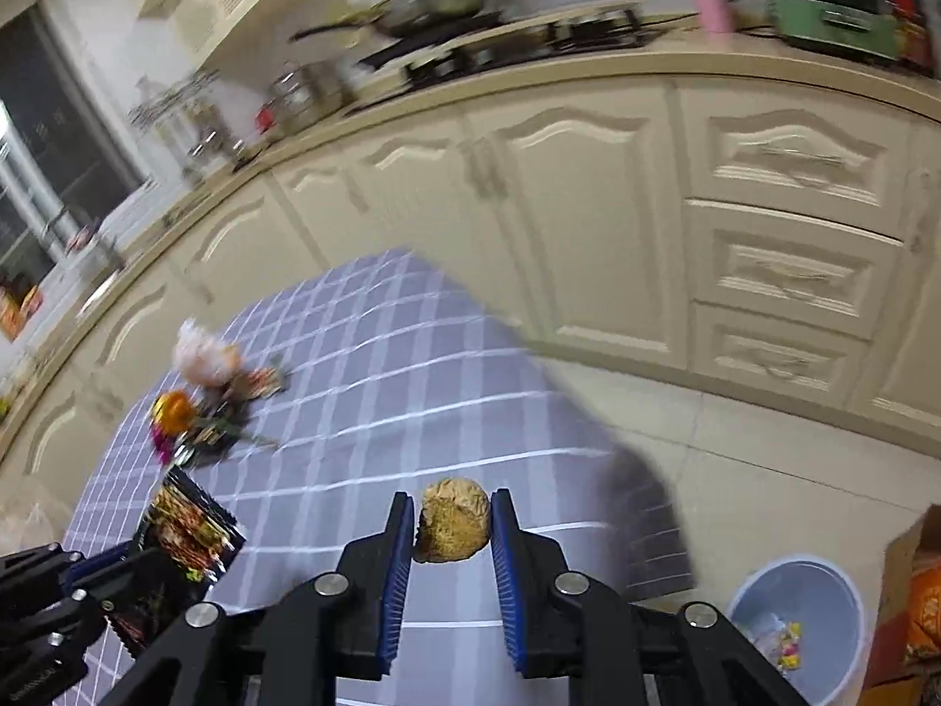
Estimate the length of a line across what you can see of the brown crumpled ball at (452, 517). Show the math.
Real size ≈ 2.5 cm
Opposite edges: (452, 477), (452, 562)
Size in pixels = 562 - 477 = 85 px
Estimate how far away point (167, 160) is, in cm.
133.0
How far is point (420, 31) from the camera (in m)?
0.758
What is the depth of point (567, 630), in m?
0.070
